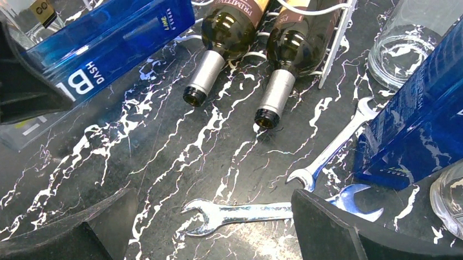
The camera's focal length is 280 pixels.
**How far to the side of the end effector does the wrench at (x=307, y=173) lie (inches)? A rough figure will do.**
Right 4in.

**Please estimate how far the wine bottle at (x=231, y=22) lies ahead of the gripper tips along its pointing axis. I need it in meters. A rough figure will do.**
0.27m.

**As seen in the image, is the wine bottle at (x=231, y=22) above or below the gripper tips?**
Above.

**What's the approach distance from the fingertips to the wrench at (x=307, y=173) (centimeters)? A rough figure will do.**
12cm.

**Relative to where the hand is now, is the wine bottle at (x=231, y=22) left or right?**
Right.

